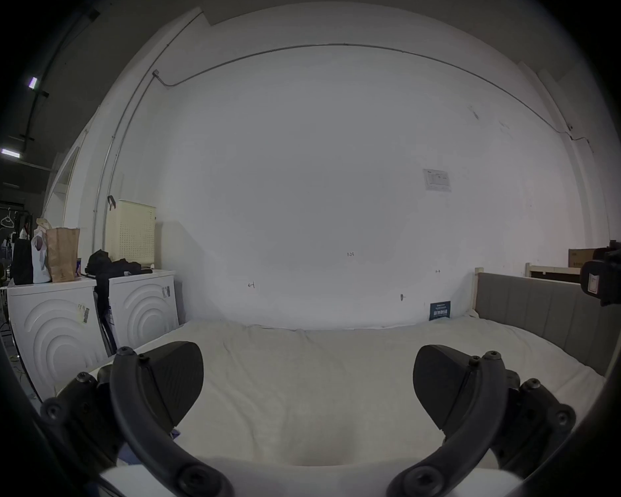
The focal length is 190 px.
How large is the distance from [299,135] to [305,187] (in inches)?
16.21

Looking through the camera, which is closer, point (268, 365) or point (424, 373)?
point (424, 373)

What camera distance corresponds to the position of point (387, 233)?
1.12m

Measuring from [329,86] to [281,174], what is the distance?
923mm

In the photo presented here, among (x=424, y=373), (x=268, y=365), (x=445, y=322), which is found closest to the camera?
(x=424, y=373)

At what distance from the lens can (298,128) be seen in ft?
3.93

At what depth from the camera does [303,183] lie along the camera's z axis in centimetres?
118.3

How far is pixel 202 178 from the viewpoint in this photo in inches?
49.68

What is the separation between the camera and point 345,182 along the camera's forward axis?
3.803ft

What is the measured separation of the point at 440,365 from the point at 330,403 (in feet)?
1.86

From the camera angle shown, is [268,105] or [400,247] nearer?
[400,247]

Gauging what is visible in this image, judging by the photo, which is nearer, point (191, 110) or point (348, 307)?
point (348, 307)

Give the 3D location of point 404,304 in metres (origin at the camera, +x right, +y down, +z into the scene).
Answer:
(0.614, 0.360, 1.095)

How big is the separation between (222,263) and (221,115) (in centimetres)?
128.4

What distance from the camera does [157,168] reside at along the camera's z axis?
1331 mm

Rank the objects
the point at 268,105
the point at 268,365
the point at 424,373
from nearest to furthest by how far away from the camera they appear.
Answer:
the point at 424,373 < the point at 268,365 < the point at 268,105

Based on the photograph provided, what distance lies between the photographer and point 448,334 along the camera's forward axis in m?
0.78

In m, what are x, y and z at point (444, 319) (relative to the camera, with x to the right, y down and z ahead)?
(0.914, 0.478, 1.020)

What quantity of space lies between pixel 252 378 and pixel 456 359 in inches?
27.94

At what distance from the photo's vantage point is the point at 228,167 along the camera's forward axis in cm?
124.1

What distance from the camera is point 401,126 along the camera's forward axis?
3.701ft

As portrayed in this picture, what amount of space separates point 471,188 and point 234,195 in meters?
1.80

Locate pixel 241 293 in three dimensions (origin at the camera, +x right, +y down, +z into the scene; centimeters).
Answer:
(-46.8, 30.4, 119.9)
